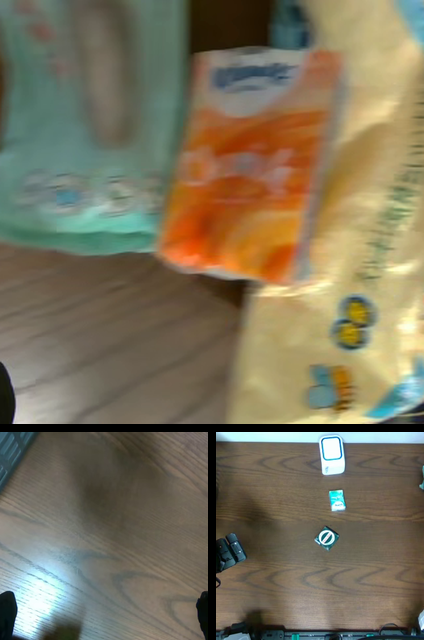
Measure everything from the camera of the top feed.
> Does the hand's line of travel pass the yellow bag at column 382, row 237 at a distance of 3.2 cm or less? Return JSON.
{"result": false}
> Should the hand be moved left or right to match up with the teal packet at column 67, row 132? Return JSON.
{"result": "left"}
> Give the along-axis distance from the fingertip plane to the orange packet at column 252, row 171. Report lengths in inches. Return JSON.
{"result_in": 2.0}
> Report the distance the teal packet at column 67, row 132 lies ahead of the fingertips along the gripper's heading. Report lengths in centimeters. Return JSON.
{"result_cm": 5.4}
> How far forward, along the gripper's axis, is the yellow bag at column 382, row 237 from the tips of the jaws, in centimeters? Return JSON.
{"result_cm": 5.1}
